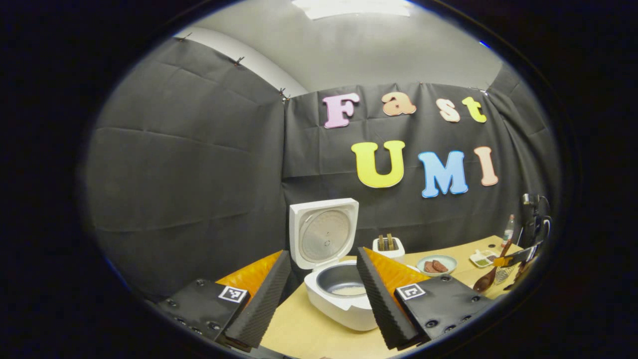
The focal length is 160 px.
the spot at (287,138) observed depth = 1.272 m
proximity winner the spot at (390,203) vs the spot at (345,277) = the spot at (345,277)
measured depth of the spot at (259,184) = 0.985 m
